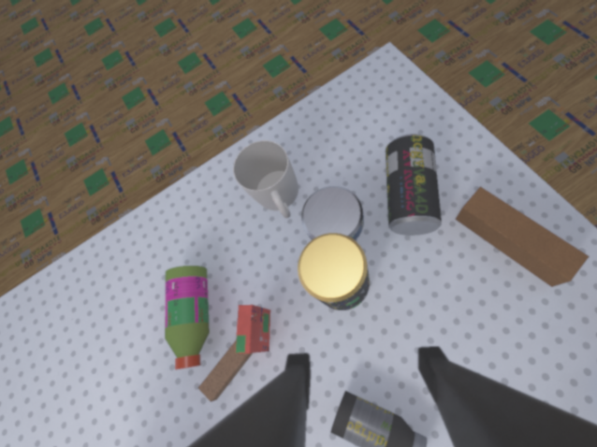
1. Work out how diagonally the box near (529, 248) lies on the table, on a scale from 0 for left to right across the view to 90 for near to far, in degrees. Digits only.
44
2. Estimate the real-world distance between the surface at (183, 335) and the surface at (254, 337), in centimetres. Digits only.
9.3
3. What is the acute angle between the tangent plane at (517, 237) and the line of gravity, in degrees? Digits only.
89
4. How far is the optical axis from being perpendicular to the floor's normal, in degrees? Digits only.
66
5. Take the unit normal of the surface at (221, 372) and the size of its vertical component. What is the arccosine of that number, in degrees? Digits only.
0
